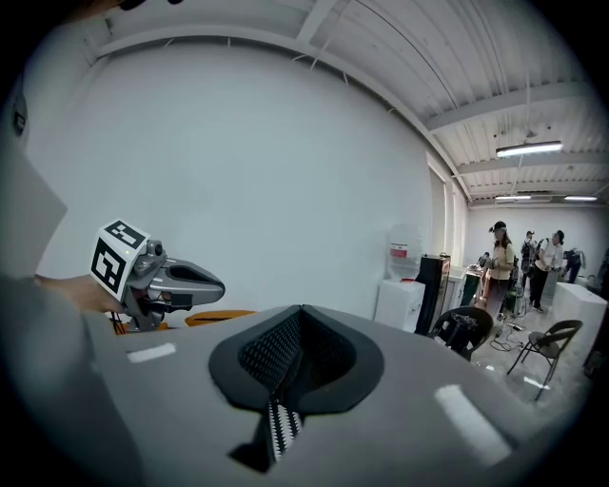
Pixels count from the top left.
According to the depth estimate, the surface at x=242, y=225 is 721 millimetres from the camera.
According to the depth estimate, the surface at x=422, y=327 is 994 millimetres from the camera.
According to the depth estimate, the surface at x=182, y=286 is 152 millimetres from the camera.
